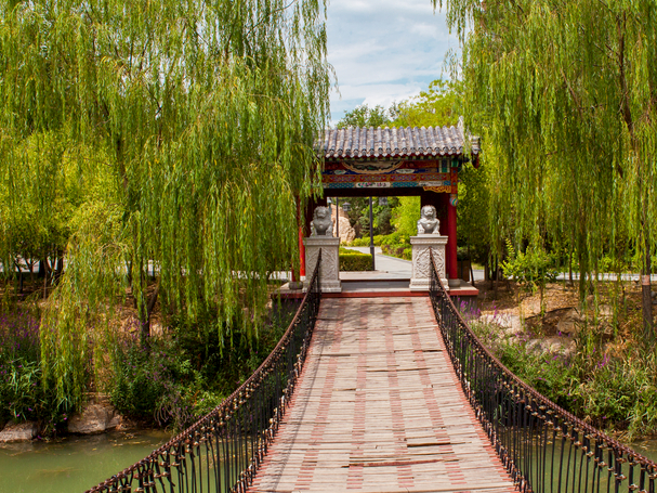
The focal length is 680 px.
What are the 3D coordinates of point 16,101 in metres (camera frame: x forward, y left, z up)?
(10.76, 4.67, 2.18)

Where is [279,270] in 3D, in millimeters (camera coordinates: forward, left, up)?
(10847, 756, -384)

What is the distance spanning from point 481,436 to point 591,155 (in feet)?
17.4

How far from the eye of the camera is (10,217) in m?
10.7

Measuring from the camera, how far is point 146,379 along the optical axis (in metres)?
10.3

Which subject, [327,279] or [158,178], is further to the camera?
[327,279]

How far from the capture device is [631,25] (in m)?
9.55

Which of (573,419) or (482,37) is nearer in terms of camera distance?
(573,419)

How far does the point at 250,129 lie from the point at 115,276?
2.84 m

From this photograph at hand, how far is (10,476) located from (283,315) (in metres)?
4.64

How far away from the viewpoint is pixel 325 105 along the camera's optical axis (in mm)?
11721

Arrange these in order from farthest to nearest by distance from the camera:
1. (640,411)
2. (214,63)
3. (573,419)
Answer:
(214,63)
(640,411)
(573,419)

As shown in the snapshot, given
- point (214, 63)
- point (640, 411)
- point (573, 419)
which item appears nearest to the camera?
point (573, 419)

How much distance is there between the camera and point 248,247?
985cm

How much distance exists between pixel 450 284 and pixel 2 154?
304 inches

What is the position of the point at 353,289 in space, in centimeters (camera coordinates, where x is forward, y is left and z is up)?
(1337, -51, -86)

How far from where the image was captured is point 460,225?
15625 mm

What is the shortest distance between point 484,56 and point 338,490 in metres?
7.08

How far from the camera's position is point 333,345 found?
33.0ft

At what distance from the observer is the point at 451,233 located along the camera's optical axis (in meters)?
13.3

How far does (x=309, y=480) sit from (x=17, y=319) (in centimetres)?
756

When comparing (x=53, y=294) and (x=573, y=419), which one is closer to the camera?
(x=573, y=419)

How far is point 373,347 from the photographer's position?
9.84 meters
